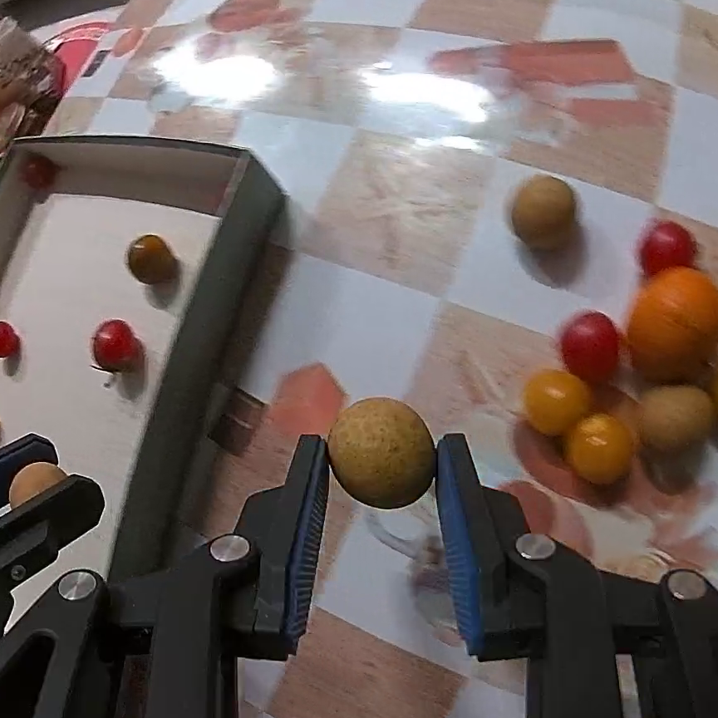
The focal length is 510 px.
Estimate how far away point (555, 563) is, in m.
0.075
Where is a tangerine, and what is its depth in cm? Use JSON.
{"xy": [680, 313], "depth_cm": 13.2}
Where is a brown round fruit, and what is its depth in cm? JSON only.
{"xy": [380, 445], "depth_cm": 11.3}
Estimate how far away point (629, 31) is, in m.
0.193
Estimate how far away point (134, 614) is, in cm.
6.5
